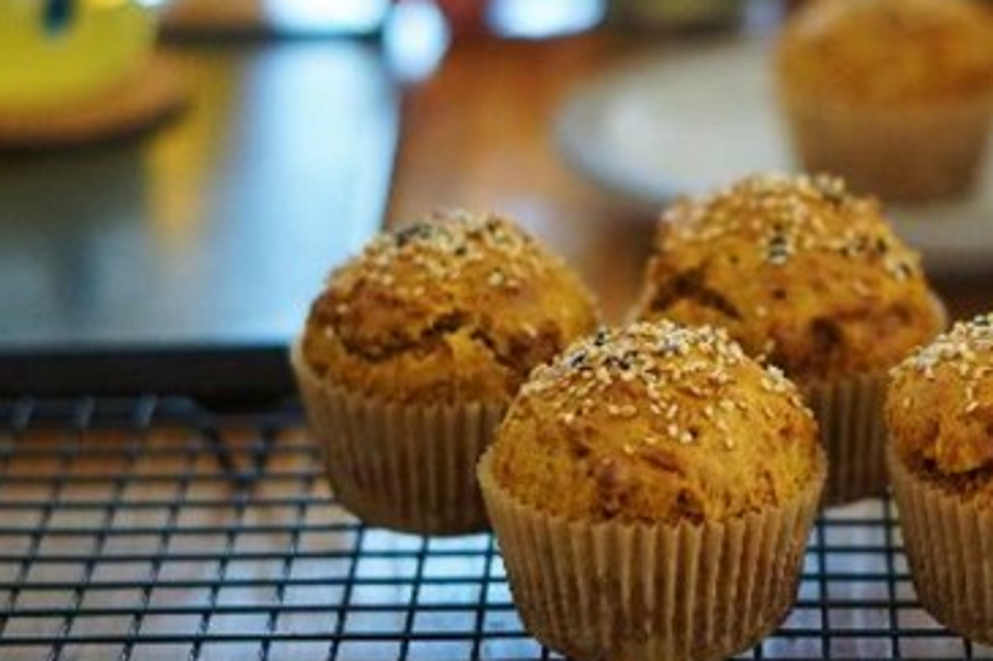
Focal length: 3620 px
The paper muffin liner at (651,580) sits 76.1 centimetres from the camera.
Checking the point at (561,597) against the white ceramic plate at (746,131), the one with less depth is the point at (561,597).
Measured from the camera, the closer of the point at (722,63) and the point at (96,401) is the point at (96,401).
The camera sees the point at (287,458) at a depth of 87.7 centimetres.
